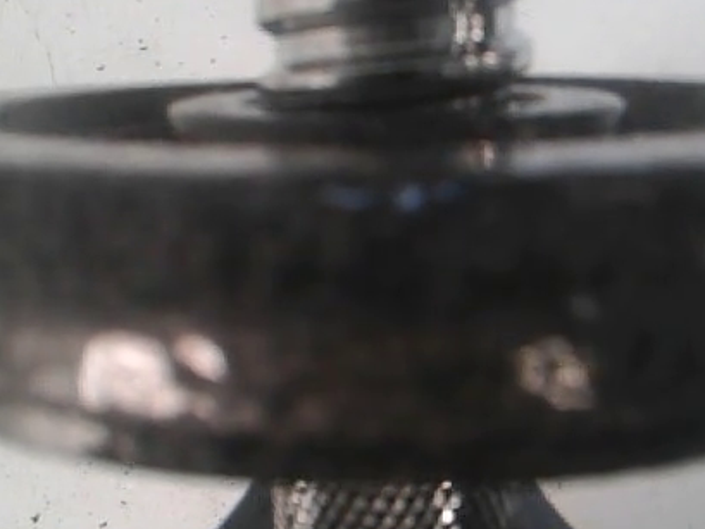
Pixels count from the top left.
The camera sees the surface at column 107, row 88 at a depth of two hundred one millimetres.
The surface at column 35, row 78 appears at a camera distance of two hundred sixteen millimetres.
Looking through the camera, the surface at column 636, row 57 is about two hundred millimetres away.
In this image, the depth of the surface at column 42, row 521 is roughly one hundred ninety-two millimetres.
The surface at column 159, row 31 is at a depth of two hundred thirteen millimetres.
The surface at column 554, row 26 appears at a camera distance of two hundred four millimetres.
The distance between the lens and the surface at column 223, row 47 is two hundred eleven millimetres.
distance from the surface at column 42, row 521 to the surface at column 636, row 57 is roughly one hundred seventy-three millimetres
